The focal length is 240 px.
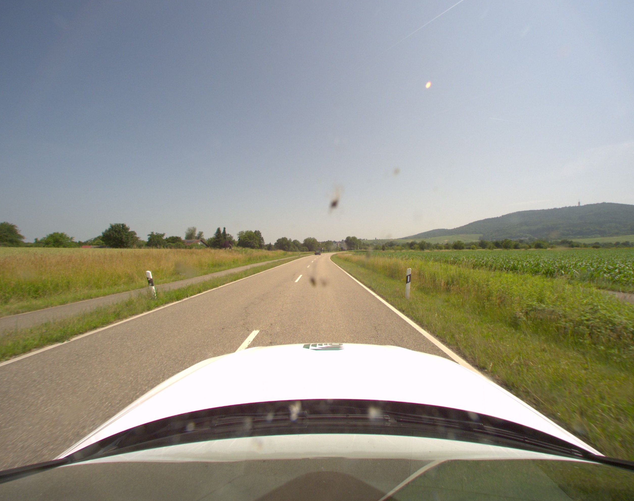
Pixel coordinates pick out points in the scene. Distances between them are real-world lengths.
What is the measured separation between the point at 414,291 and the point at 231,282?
8.61 meters

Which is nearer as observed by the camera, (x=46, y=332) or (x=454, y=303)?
(x=46, y=332)

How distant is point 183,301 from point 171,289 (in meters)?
1.25

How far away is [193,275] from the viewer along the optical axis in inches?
696

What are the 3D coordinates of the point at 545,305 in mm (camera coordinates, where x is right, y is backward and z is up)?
(4561, -4807, -1090)

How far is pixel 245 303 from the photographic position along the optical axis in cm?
726

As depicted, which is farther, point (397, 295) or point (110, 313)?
point (397, 295)

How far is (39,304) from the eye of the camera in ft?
26.6

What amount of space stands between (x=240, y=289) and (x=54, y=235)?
318 ft

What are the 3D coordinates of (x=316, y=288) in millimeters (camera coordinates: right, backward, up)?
(-24, -10281, -1571)

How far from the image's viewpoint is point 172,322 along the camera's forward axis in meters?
5.44

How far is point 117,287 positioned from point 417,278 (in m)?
13.9

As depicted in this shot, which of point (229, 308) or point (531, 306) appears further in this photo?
point (229, 308)

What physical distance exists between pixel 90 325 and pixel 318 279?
10036 millimetres

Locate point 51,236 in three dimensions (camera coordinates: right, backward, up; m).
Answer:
(-78.70, -73.48, 3.99)

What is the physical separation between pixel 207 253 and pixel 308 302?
24572mm

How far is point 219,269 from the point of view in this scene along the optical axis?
2263cm

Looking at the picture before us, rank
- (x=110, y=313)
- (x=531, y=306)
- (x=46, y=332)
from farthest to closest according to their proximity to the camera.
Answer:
(x=110, y=313) → (x=531, y=306) → (x=46, y=332)

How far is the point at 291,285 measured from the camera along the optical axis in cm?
1126

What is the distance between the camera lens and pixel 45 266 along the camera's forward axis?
9921 millimetres

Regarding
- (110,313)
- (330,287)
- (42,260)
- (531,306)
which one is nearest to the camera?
(531,306)

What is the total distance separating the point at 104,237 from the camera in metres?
70.9

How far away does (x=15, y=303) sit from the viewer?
8.19 m
